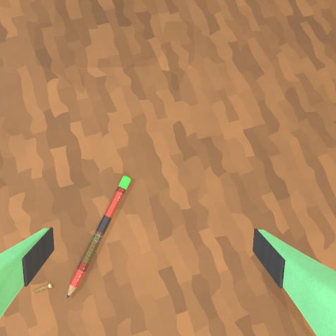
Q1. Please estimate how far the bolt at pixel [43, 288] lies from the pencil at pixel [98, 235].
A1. about 8.1cm

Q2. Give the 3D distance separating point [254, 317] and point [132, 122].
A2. about 27.2cm

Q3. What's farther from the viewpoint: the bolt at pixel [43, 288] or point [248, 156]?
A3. point [248, 156]

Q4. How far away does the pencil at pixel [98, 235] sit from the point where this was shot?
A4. about 31.5cm

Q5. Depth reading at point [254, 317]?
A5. about 32.2cm

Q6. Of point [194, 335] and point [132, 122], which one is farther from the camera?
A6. point [132, 122]

